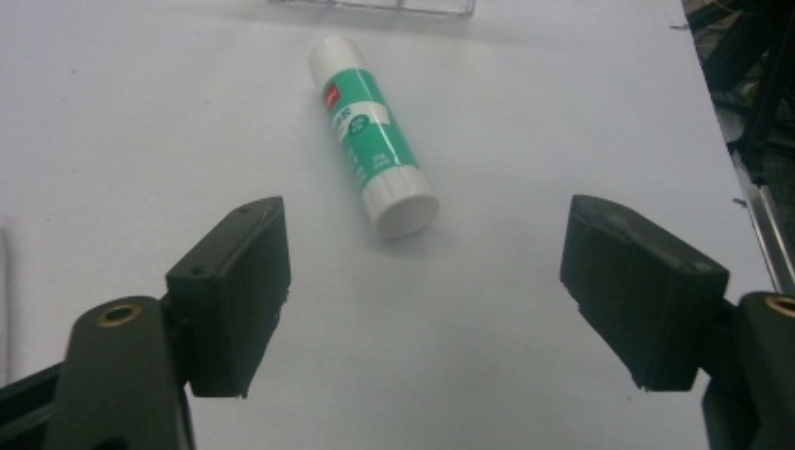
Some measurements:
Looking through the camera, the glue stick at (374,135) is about 154 millimetres away.
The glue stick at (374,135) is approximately 23 millimetres in width.
